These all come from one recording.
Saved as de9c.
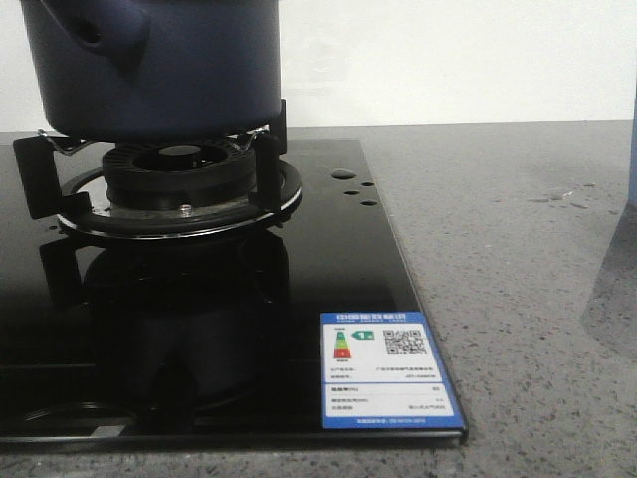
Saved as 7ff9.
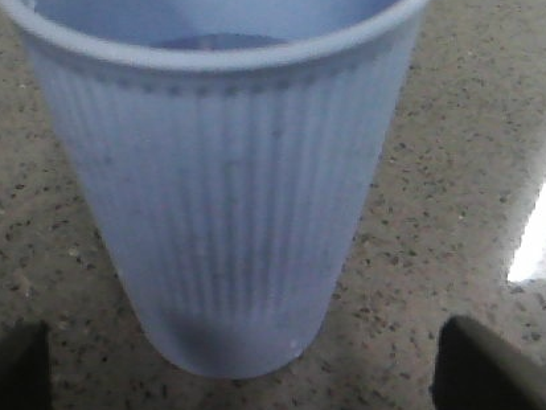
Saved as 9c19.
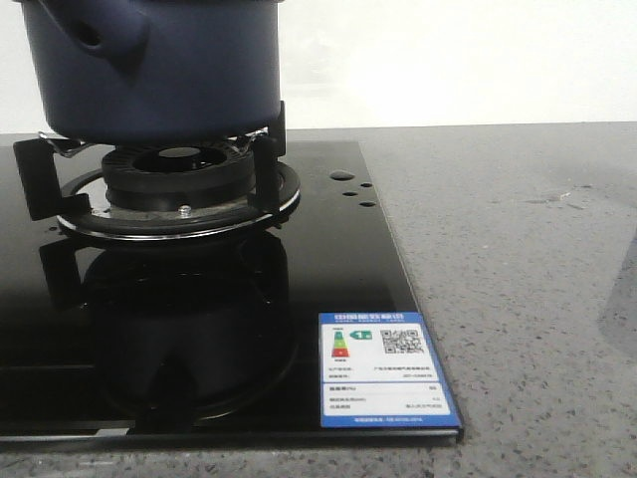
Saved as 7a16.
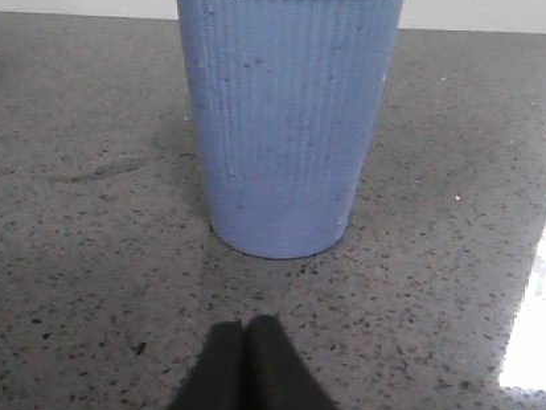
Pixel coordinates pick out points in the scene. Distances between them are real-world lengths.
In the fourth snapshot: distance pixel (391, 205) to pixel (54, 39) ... 31.7 cm.
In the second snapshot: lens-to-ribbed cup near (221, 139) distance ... 10.1 cm.
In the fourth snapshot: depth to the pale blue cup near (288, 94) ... 20.6 cm.
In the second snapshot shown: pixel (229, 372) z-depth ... 17.3 cm.
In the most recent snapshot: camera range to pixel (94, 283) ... 23.3 cm.
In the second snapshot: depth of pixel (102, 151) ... 11.4 cm.
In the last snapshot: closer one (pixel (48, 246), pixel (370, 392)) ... Pixel (370, 392).
